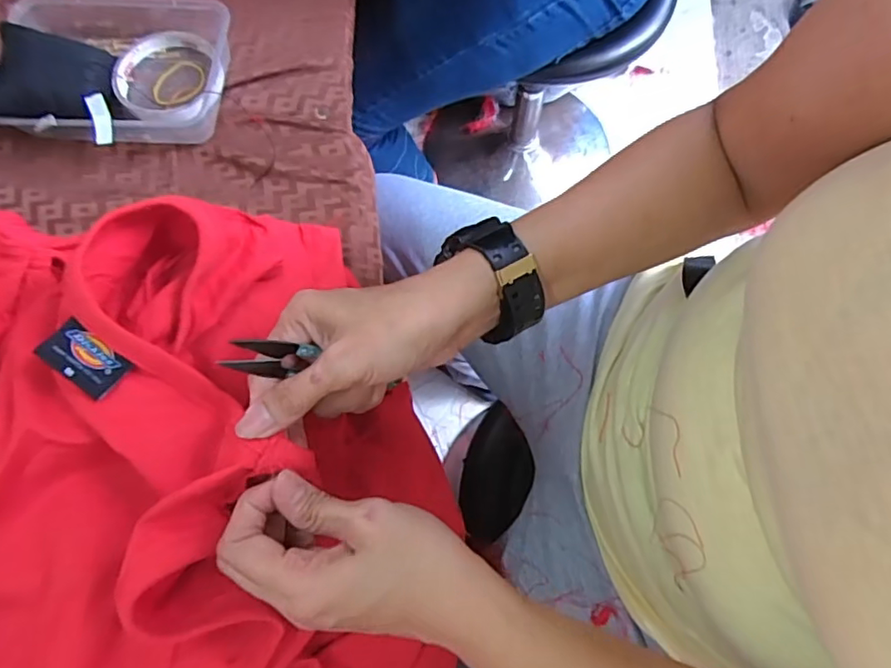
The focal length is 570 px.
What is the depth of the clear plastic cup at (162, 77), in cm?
46.7
